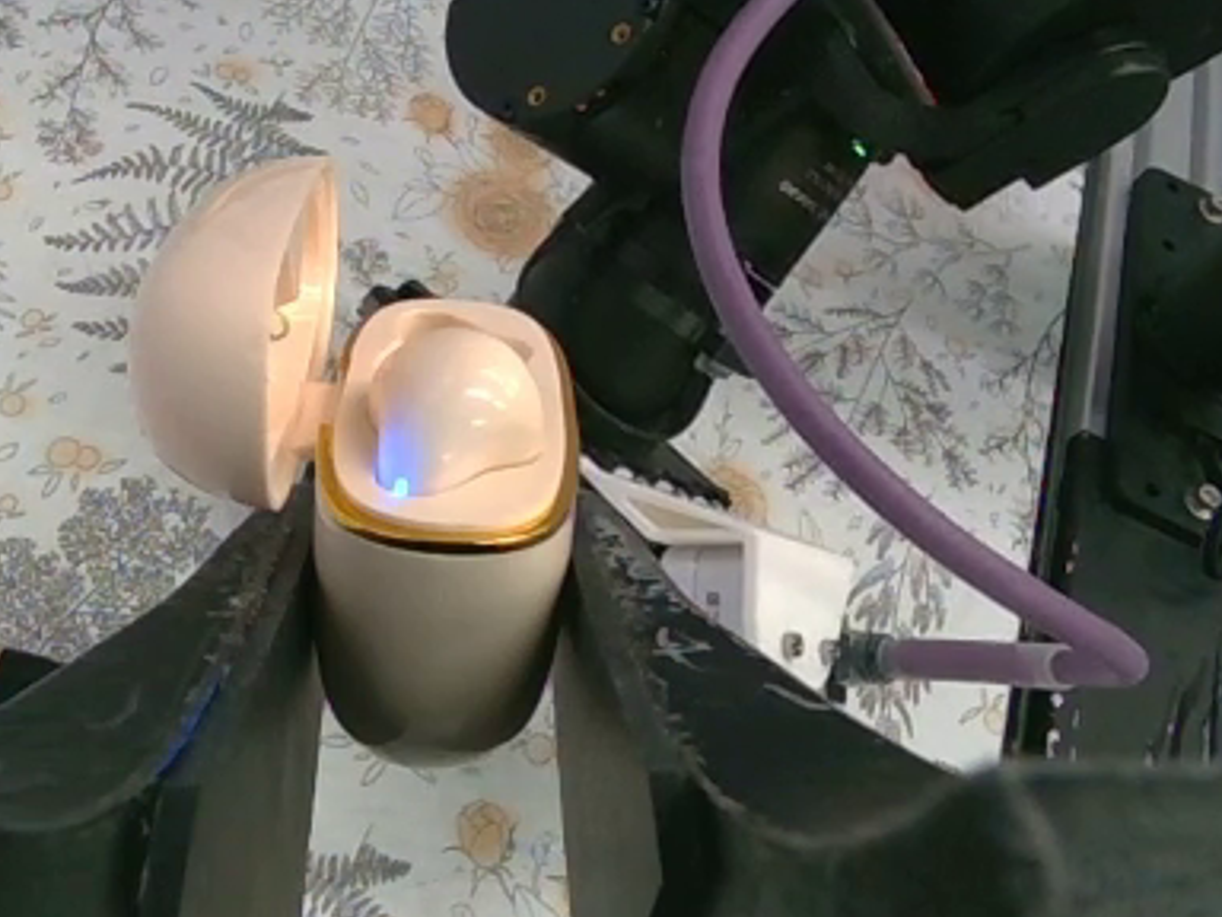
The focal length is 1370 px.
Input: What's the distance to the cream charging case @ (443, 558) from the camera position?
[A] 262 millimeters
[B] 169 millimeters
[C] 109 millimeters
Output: C
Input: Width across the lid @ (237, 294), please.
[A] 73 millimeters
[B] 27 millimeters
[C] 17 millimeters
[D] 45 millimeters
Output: C
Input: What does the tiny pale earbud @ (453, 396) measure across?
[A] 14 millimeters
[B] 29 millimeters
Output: A
